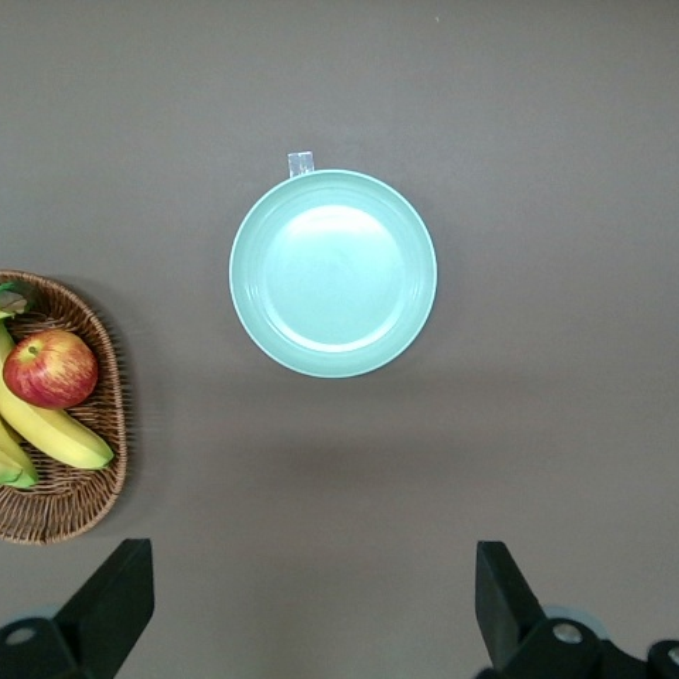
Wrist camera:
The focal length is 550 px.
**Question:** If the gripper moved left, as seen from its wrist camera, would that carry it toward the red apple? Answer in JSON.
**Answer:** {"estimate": "yes"}

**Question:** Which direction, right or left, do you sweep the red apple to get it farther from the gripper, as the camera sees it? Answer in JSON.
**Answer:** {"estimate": "left"}

